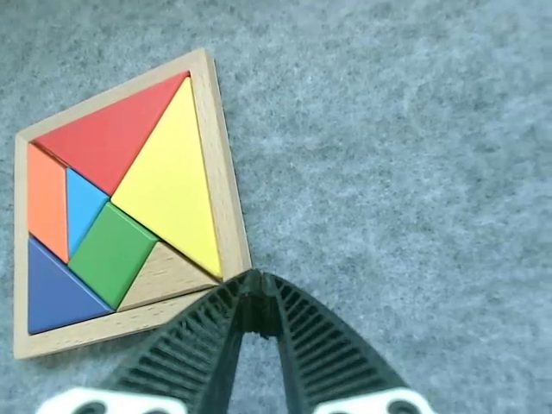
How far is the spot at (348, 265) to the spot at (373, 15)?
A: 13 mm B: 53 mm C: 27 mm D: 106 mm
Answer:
D
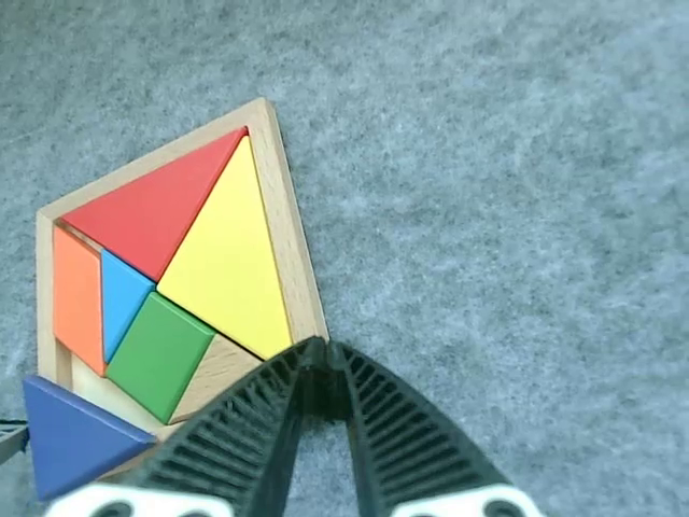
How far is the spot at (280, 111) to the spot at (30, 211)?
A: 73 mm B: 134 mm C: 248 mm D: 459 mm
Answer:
B
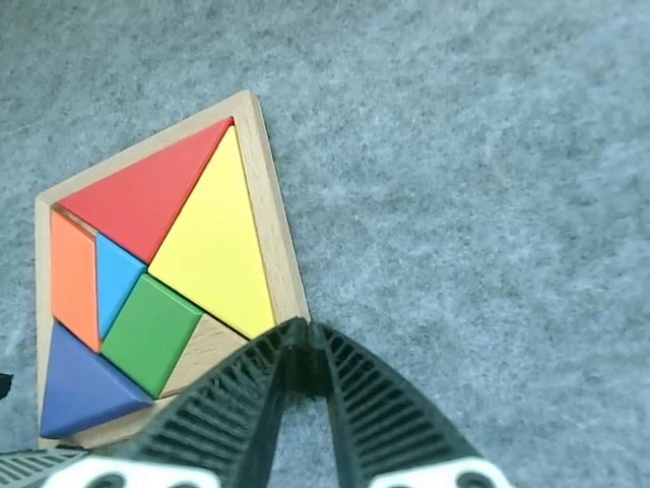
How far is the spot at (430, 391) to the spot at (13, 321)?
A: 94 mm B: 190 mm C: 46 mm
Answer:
B
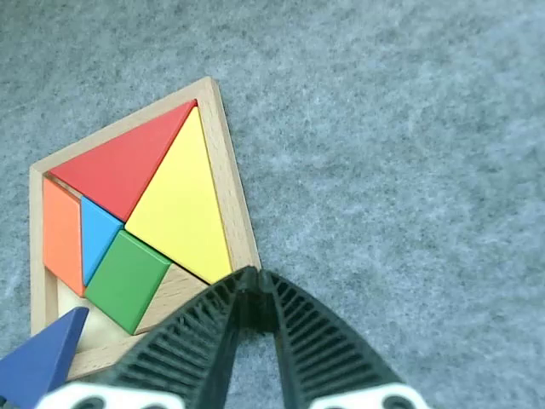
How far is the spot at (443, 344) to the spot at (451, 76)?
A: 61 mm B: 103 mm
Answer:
B
